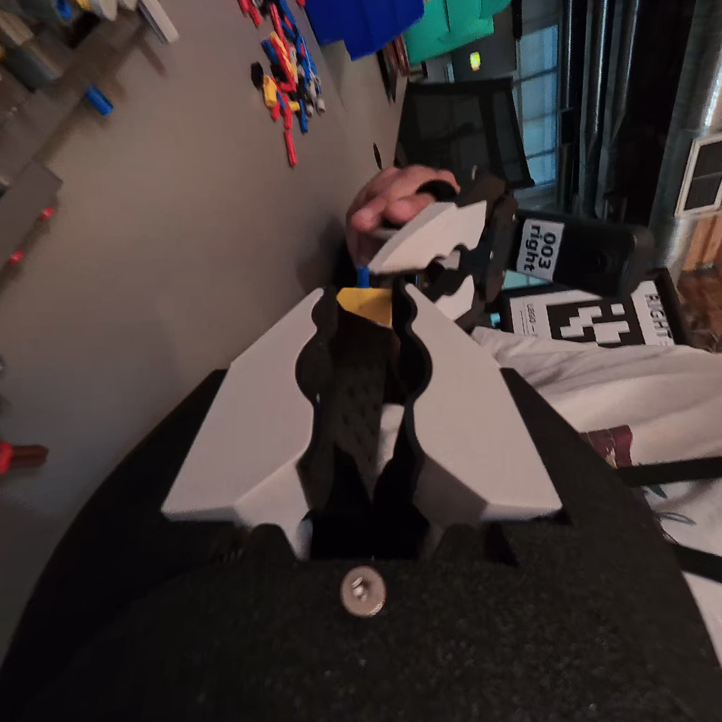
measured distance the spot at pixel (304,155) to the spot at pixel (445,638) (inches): 12
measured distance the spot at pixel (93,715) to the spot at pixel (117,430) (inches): 4
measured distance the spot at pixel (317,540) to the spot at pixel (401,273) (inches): 6
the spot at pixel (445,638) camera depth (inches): 2
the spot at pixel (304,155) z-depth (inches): 11
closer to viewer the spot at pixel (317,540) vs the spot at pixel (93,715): spot at pixel (93,715)
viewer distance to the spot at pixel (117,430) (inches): 5
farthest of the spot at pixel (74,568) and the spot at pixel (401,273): spot at pixel (401,273)
